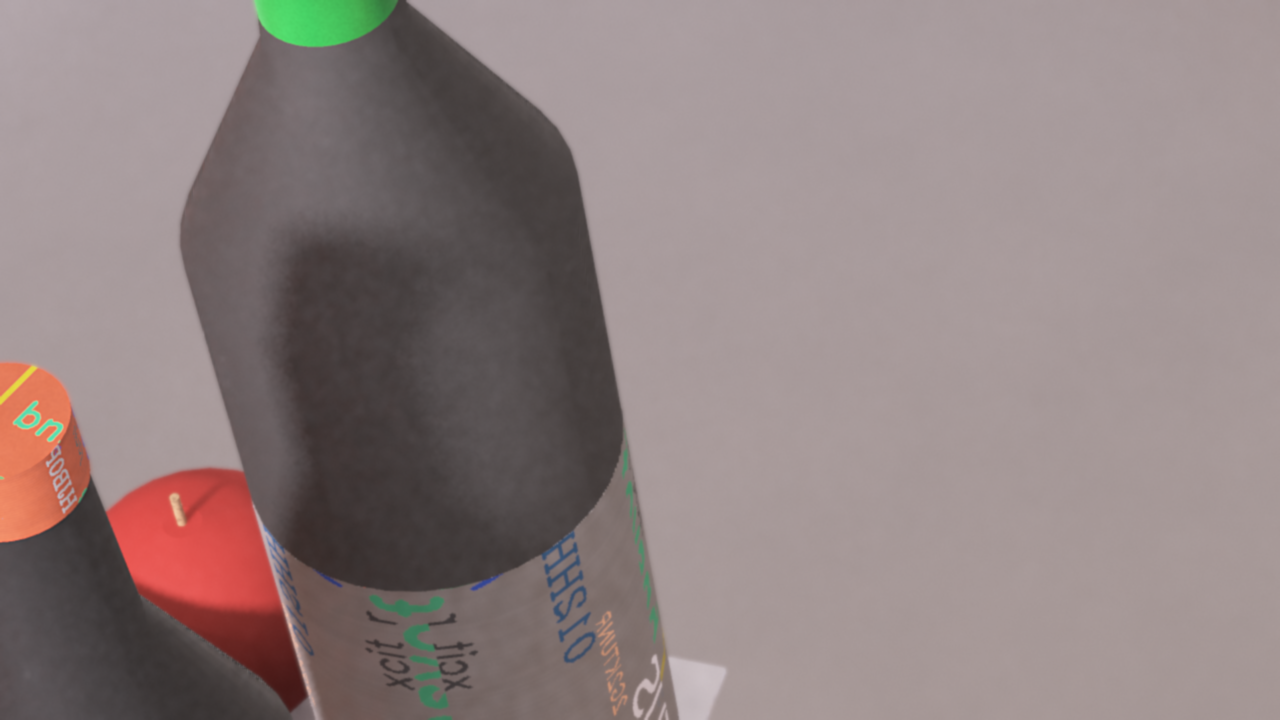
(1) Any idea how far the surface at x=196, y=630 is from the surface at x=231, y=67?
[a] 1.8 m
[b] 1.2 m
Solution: b
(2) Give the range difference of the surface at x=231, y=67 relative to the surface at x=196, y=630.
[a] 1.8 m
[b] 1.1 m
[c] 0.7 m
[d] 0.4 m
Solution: b
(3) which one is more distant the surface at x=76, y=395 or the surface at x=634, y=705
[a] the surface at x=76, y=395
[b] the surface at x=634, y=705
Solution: a
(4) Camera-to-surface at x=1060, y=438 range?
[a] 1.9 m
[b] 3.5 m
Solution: a
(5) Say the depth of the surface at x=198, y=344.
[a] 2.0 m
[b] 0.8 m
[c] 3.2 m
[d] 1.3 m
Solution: a
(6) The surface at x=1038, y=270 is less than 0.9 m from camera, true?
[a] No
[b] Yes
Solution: a
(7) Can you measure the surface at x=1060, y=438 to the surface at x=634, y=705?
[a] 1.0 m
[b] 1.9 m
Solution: a
